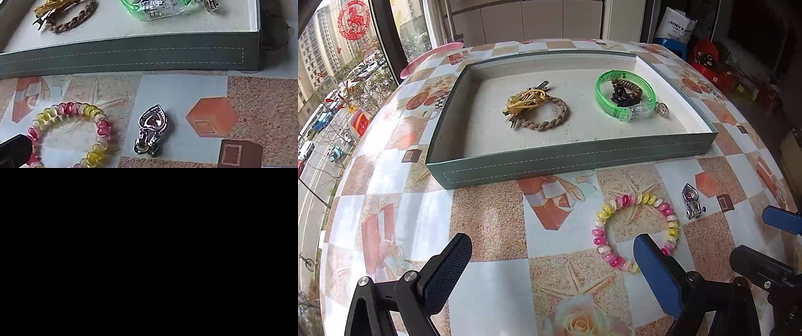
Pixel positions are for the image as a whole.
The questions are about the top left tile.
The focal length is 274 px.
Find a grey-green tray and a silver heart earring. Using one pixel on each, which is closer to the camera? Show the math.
Grey-green tray: pixel (115, 59), depth ≈ 19.5 cm
Silver heart earring: pixel (150, 130), depth ≈ 17.2 cm
Compare the depths: 17.2 < 19.5
Closer: silver heart earring
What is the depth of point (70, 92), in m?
0.206
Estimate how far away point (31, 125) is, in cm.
19.6
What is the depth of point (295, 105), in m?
0.173
